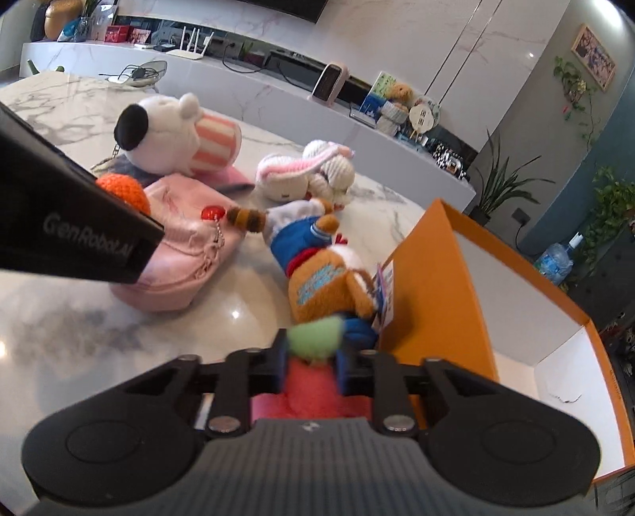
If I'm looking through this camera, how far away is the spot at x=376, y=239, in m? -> 0.366
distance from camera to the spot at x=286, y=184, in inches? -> 11.4
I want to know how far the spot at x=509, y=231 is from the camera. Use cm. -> 184.7
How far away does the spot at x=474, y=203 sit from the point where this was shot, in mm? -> 1681
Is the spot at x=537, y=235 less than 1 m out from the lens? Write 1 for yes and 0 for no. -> 0
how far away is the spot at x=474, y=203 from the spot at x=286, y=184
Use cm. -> 177.9
